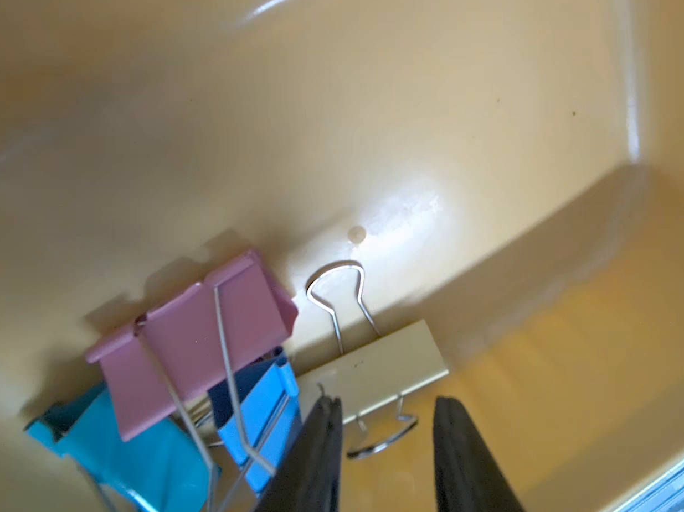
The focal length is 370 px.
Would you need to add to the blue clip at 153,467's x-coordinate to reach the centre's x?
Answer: yes
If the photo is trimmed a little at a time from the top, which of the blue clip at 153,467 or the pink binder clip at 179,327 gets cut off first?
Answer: the pink binder clip
